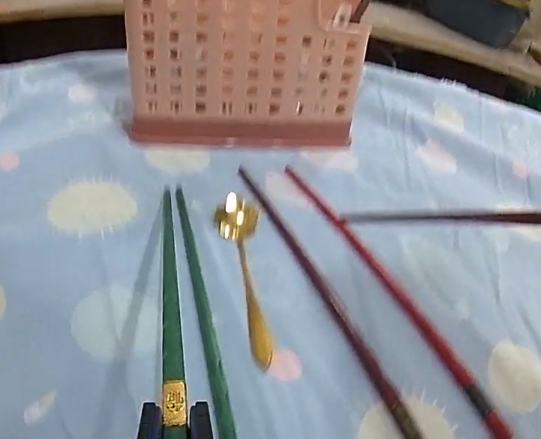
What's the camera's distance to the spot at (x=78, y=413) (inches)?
7.0 in.

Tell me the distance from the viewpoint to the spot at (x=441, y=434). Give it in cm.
Somewhere near 20.1 cm.

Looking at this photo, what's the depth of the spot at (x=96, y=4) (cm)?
The spot at (x=96, y=4) sits about 58.4 cm away.

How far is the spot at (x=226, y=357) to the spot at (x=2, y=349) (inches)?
approx 4.5 in

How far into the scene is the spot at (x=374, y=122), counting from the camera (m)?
It's 0.432 m away.

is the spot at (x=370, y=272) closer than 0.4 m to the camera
yes

